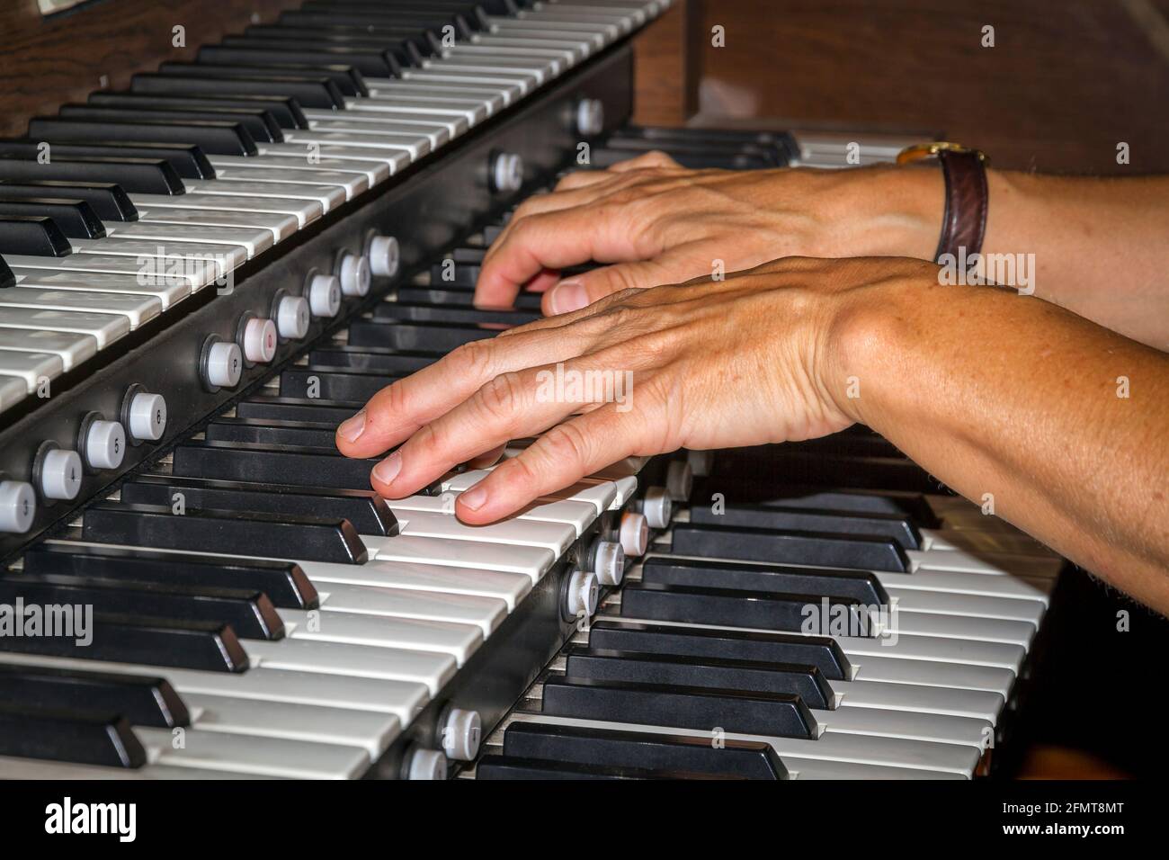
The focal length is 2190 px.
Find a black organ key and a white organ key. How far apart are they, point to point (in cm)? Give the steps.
Black organ key: pixel (176, 570), depth ≈ 63.0 cm
White organ key: pixel (425, 579), depth ≈ 63.8 cm
Offset in the image plane ≈ 7.1 cm
Depth offset = 63.8 − 63.0 = 0.8 cm
Straight-line distance = √(offset in the image plane² + depth offset²) = √(7.1² + 0.8²) = 7.1 cm
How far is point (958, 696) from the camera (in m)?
0.690
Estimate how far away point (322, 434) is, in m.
0.708
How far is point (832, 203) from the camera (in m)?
0.846
